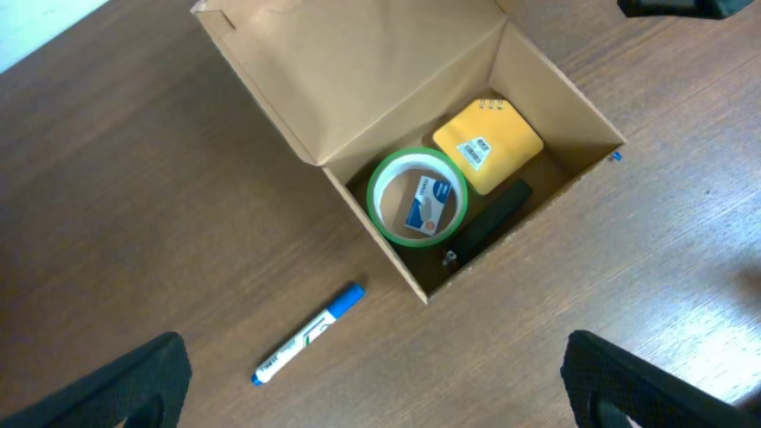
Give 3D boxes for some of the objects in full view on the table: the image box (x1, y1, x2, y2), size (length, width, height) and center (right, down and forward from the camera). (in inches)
- blue whiteboard marker: [252, 283, 365, 386]; [5.4, 0.7, 0.6]; [-2.7, 4.6, 14.9] in

